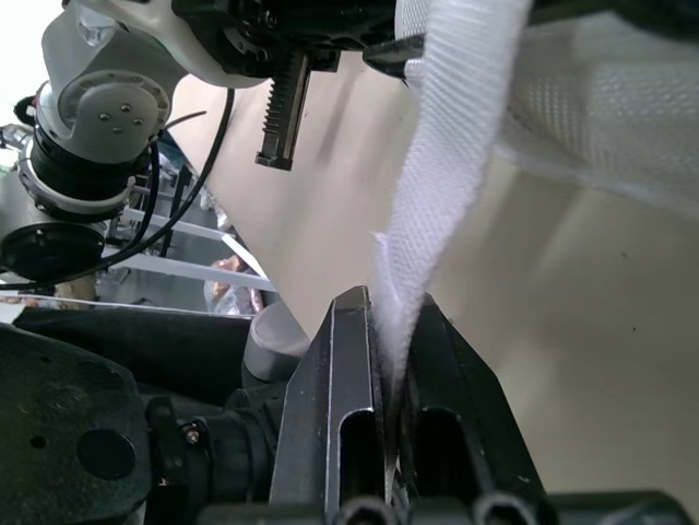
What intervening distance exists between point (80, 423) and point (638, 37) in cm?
27.3

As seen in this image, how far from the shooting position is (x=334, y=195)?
18.1cm

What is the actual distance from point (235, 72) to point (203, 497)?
9.50 inches

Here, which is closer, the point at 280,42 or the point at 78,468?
the point at 280,42

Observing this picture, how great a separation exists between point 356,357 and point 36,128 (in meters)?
0.240

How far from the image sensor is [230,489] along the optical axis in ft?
0.892

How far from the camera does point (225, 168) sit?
11.08 inches

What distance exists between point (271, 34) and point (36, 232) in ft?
0.664

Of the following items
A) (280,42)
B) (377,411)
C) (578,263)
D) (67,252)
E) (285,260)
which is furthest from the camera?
(67,252)

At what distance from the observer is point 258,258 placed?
224 millimetres

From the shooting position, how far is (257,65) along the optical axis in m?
0.166

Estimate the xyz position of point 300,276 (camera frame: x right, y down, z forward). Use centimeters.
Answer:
(-2.2, 0.5, 19.2)

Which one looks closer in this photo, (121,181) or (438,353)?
(438,353)

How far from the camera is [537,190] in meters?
0.119

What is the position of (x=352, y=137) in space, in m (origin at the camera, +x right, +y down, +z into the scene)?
(0.001, -0.053, 0.177)

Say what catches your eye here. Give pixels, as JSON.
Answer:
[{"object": "white strap", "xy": [436, 175]}]

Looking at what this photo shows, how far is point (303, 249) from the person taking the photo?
193 mm

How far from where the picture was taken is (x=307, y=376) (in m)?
0.068
